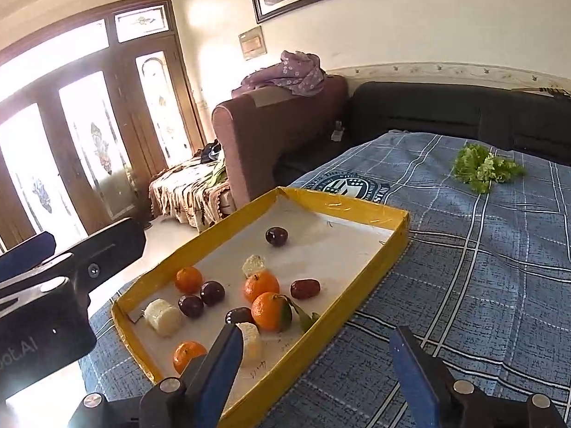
Edge to edge, how wide is the tangerine at <271, 310>? In inches, please. Answer in JSON. -> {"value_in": 1.5}
Compare the depth of the tangerine at <271, 310> and the shallow yellow-rimmed tray at <343, 242>. Which is farther? Answer in JSON. -> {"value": "shallow yellow-rimmed tray"}
distance camera the blue plaid cloth at <507, 283>
In inches, please. Answer in JSON. -> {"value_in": 10.0}
